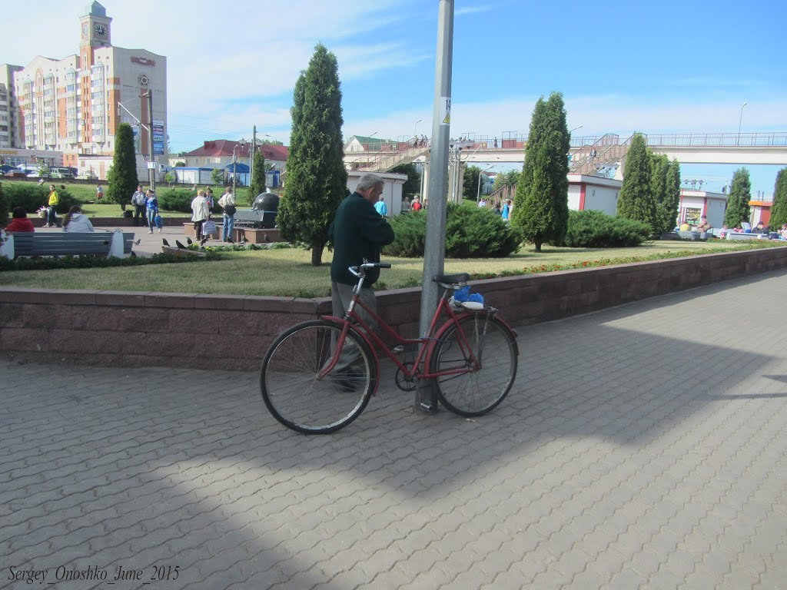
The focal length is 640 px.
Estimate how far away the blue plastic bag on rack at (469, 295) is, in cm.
490.6
